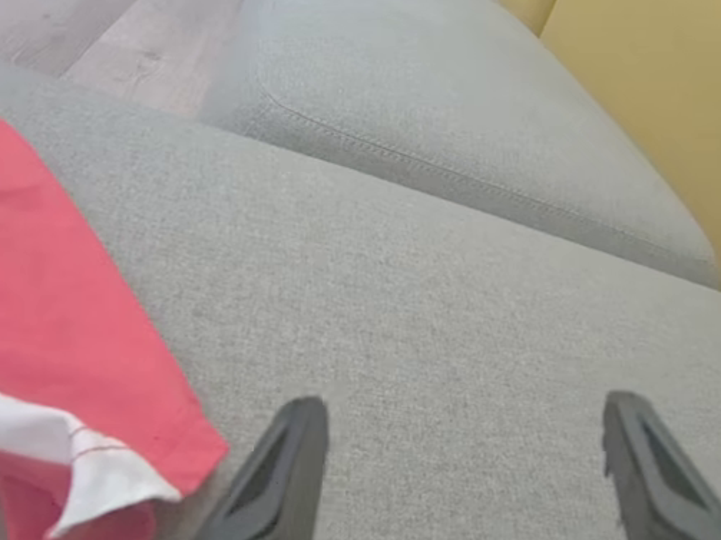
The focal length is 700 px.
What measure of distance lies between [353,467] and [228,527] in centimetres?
15.2

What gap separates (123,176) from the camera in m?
0.343

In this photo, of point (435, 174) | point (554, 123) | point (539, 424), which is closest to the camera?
point (539, 424)

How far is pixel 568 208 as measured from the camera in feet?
2.220

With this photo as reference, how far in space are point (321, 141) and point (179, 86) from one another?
92.5 centimetres

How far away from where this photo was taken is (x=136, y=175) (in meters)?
0.348

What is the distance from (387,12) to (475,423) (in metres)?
0.761

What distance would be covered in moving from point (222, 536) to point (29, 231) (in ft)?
0.629

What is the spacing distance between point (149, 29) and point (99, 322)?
5.249 ft

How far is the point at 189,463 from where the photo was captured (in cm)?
18.2

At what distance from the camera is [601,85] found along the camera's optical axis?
124.2cm

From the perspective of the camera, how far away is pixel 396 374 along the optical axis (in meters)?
0.274

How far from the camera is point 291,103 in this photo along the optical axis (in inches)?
25.18

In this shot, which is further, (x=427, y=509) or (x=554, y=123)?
(x=554, y=123)

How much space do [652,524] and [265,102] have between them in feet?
1.983

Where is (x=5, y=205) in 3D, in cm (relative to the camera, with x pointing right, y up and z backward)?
(-11.4, 2.0, -24.8)

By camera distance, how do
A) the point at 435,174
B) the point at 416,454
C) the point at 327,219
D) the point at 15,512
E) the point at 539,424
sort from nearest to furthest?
the point at 15,512 → the point at 416,454 → the point at 539,424 → the point at 327,219 → the point at 435,174

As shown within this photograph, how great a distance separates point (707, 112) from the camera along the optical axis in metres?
0.917

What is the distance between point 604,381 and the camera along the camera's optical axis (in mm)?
318

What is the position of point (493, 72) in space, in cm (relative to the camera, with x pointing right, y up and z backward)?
(16.5, 24.0, -87.5)

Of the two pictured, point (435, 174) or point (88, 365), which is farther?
point (435, 174)

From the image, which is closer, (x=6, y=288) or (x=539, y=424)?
(x=6, y=288)

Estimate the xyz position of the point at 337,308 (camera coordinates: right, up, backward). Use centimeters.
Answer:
(-0.9, -1.7, -30.1)
